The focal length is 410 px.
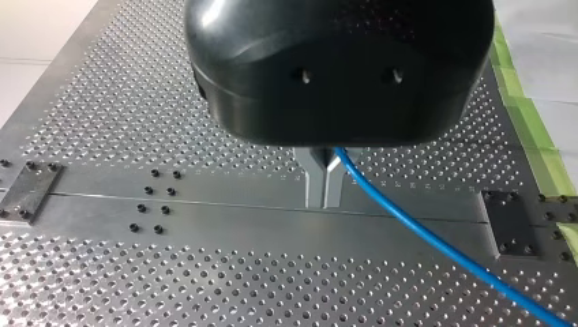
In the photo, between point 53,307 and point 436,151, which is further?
point 436,151

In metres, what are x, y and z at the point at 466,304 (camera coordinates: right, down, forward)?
(0.193, 0.143, 0.464)

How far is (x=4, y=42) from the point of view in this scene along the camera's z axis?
0.796m

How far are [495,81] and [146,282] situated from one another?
2.133 feet

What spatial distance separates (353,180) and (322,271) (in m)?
0.149

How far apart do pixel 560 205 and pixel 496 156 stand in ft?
0.349

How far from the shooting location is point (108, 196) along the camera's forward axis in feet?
1.798

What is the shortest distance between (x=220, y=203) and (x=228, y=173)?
0.053m

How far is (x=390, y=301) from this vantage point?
464mm

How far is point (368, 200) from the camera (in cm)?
55.3

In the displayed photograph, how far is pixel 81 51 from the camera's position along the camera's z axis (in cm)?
76.3

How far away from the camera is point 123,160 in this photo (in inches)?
23.27

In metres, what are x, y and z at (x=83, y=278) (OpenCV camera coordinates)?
(-0.238, 0.116, 0.471)

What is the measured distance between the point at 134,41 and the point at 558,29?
85.8 centimetres

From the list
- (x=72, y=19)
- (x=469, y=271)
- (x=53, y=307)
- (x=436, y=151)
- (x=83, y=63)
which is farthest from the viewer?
(x=72, y=19)

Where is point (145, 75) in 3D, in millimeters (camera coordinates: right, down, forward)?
(-258, -175, 721)

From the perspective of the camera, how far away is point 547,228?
531 mm

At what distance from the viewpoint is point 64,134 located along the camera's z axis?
0.623 m

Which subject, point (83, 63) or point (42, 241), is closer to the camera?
point (42, 241)

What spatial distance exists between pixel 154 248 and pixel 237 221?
0.342 ft

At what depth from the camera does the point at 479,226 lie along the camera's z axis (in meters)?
0.531

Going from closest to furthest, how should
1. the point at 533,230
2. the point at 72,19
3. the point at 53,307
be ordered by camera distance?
the point at 53,307
the point at 533,230
the point at 72,19
